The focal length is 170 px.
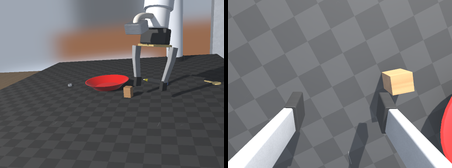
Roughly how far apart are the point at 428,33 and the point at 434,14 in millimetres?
19

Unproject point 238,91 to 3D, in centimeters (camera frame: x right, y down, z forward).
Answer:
(-10.9, 0.8, 17.8)

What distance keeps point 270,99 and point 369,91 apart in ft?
0.354

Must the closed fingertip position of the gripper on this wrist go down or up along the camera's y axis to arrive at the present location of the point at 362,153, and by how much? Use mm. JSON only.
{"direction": "down", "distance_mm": 64}

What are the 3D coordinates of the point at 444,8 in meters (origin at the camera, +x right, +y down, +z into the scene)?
(0.105, -0.076, 0.167)

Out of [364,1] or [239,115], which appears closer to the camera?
[364,1]

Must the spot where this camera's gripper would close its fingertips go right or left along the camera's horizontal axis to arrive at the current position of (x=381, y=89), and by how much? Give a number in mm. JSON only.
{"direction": "right", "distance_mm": 45}

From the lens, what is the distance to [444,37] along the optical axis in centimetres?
17.3

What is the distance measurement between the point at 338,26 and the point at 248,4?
0.293 ft

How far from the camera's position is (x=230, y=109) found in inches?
7.15

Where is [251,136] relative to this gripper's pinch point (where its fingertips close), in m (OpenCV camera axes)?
(-0.101, 0.041, 0.033)

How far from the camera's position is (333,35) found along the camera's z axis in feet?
0.554

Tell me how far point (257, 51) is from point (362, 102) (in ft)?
0.404

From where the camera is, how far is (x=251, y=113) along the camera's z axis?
18.3 centimetres

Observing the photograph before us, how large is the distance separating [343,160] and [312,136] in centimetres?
4.9

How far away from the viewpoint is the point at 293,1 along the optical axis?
0.161 metres

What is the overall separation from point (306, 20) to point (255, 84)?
8.5 cm

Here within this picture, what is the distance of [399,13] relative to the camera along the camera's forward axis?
16.6 centimetres

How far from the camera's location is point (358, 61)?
17.5 centimetres

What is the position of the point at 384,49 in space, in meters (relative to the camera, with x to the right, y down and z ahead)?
(0.046, -0.036, 0.173)

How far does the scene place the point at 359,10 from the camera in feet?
0.540

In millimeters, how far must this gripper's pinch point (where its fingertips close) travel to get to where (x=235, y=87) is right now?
115

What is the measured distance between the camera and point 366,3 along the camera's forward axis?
164 millimetres

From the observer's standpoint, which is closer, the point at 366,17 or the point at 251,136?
the point at 366,17
